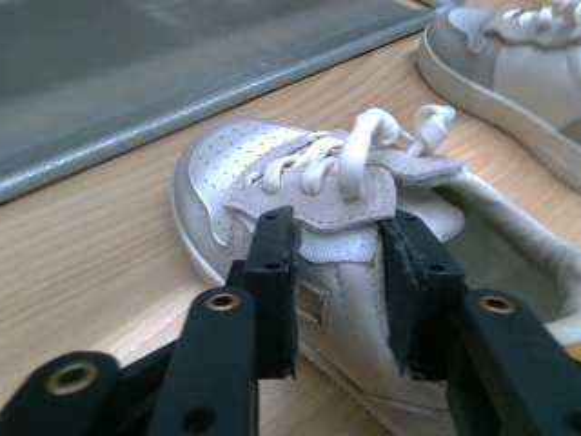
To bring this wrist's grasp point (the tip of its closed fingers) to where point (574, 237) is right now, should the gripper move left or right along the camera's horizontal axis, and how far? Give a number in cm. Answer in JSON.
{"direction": "right", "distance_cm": 12.1}

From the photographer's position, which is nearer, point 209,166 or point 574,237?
point 209,166

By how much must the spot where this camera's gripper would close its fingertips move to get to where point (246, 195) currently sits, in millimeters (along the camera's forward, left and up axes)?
(7, 25, 14)

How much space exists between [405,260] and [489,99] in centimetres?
18.3

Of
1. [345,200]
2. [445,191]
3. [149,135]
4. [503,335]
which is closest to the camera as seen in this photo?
[503,335]

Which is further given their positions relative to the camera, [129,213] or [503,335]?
[129,213]

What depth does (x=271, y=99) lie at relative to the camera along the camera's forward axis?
24.1cm

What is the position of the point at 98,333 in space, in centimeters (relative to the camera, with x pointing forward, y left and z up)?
(14.5, 7.0, -4.2)

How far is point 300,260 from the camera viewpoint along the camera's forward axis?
97 mm

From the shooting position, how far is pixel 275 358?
7.9cm

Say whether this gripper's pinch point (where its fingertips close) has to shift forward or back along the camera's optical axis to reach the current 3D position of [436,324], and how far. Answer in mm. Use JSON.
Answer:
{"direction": "back", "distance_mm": 38}

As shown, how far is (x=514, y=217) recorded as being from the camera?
11.6 cm

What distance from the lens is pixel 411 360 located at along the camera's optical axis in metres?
0.079

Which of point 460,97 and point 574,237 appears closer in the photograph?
point 574,237

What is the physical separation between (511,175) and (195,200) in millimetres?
165

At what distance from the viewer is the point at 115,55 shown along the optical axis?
25.9 cm

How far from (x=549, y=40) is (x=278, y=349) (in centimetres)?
20.0

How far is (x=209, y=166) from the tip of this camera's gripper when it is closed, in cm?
6.0

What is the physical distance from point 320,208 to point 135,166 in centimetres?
13.2

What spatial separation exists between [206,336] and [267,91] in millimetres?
207

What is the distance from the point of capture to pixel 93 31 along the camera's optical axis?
27.7 cm

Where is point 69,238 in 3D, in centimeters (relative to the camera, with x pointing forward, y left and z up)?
(17.1, 9.5, -0.9)

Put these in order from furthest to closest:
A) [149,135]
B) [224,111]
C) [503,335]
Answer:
[224,111], [149,135], [503,335]

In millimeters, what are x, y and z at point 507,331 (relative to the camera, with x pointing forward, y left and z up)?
(62, -35, -18)

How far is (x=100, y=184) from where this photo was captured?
191 millimetres

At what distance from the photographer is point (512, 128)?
0.219 m

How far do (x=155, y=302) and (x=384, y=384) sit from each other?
3.81 inches
